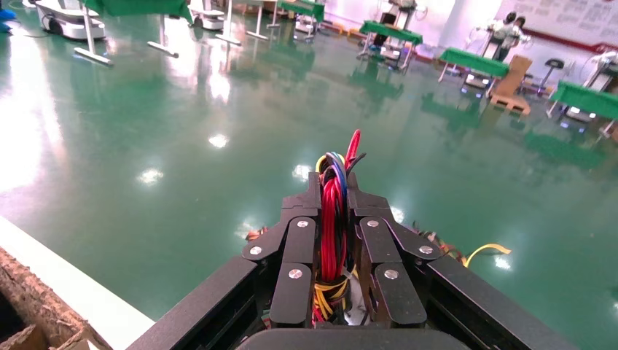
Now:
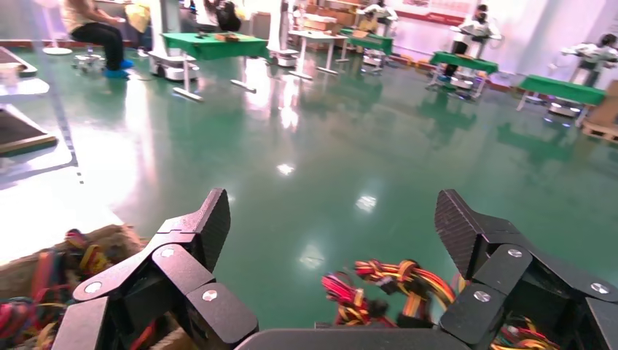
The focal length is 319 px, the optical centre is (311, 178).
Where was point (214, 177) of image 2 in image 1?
[135, 152]
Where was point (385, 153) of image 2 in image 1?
[318, 122]
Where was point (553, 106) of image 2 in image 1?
[468, 77]
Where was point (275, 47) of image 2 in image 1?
[198, 6]
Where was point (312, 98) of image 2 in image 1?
[242, 65]
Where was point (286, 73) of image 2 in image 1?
[212, 37]
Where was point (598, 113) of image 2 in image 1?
[503, 85]
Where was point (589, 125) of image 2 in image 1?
[495, 95]
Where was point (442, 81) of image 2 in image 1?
[372, 51]
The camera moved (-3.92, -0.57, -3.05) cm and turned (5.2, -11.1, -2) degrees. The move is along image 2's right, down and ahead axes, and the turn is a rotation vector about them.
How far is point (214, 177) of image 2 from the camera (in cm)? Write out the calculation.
Match in image 1: (135, 152)
Lens distortion: small
Without the rotation = (135, 152) rotated by (-5.2, 11.1, 2) degrees = (210, 177)
Shift in x = 210 − 214 = -4 px, too small to triangulate
Depth ≈ 220.4 cm
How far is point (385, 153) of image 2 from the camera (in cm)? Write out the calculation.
Match in image 1: (318, 122)
Lens distortion: small
Without the rotation = (318, 122) rotated by (-5.2, 11.1, 2) degrees = (382, 152)
Shift in x = 382 − 385 = -3 px, too small to triangulate
Depth ≈ 279.6 cm
